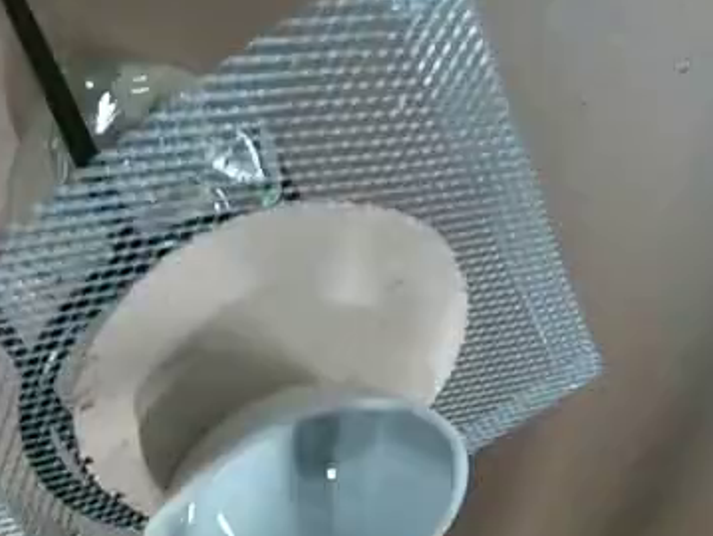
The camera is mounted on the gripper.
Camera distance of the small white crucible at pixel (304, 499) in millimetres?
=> approximately 141 mm
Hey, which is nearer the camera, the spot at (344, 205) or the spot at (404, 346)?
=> the spot at (344, 205)
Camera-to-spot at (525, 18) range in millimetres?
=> approximately 299 mm
